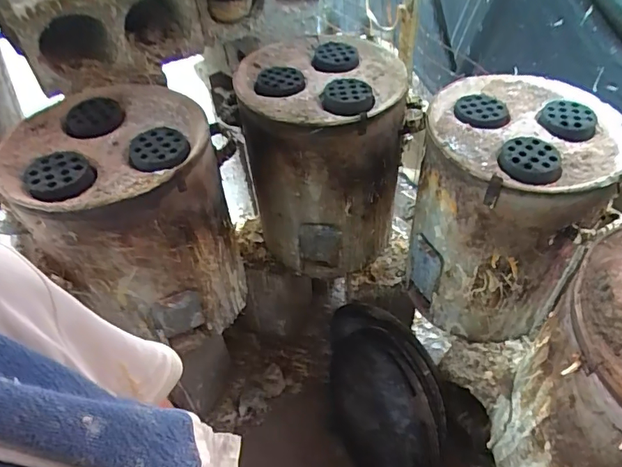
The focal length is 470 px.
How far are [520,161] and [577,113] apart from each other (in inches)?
7.35

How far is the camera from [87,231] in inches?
31.10

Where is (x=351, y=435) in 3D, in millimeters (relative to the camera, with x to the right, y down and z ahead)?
(110, 545, 1274)

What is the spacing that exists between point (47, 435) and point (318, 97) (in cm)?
84.5

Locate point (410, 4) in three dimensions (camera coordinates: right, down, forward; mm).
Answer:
(303, -694, 1425)

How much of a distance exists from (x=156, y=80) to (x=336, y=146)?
443mm

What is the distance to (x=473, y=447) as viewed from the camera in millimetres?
1221

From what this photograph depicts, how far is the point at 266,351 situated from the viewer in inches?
58.67

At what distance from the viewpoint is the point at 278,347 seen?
58.61 inches

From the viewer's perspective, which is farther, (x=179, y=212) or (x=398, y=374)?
(x=398, y=374)

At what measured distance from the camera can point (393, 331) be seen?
1.097 meters

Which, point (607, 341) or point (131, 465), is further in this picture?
point (607, 341)

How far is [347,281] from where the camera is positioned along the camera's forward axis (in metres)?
1.255

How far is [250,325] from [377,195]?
0.648m

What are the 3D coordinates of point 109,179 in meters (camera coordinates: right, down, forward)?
(-0.334, -0.090, 0.810)

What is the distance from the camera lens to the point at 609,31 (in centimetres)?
135.8

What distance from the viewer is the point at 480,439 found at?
1.210 m

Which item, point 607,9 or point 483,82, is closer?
point 483,82

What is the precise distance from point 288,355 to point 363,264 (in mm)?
443

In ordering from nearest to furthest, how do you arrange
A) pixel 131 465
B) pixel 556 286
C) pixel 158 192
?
pixel 131 465, pixel 158 192, pixel 556 286

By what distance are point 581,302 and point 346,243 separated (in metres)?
0.638

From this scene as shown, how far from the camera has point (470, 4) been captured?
168.8cm

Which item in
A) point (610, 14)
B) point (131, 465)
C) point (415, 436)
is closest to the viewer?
point (131, 465)
